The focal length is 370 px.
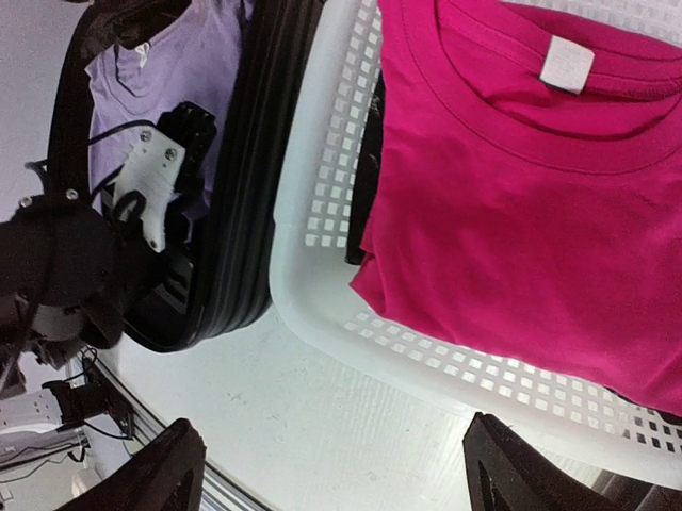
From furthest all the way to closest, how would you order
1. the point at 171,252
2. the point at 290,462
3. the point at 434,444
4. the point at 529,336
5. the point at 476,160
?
the point at 290,462 → the point at 434,444 → the point at 171,252 → the point at 476,160 → the point at 529,336

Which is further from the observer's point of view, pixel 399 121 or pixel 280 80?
pixel 280 80

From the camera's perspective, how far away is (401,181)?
20.6 centimetres

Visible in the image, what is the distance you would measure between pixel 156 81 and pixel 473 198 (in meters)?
0.315

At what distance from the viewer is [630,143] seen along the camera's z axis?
146 mm

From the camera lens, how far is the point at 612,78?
144mm

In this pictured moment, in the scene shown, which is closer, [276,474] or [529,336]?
[529,336]

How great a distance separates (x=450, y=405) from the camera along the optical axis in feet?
0.531

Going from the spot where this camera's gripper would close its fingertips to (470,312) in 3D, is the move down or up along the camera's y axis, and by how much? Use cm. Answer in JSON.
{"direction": "up", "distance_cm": 2.3}

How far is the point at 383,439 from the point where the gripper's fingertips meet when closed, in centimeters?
24.0

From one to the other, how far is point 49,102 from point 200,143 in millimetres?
557

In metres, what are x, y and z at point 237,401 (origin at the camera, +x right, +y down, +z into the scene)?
(-0.112, 0.169, 0.394)

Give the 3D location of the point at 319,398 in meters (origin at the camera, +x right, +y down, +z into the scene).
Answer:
(-0.014, 0.136, 0.334)

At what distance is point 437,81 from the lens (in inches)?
7.25

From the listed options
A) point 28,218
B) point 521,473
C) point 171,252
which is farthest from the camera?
point 171,252

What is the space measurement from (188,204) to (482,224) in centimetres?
18.6

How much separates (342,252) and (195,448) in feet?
0.537

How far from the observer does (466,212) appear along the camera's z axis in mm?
188

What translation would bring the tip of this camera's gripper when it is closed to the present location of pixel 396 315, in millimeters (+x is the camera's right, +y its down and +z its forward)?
(33, -20, 99)

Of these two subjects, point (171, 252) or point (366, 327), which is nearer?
point (366, 327)

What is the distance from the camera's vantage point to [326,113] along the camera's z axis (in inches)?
7.85

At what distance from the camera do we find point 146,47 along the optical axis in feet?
1.060

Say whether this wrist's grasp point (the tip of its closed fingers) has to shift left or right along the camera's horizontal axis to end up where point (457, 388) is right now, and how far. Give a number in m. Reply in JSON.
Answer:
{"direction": "right", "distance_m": 0.060}

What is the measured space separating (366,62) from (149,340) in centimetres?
26.9

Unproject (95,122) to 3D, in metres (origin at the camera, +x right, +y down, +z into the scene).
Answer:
(-0.312, -0.175, 0.389)

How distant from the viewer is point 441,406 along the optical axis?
16.4 centimetres

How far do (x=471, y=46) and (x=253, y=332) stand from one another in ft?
1.061
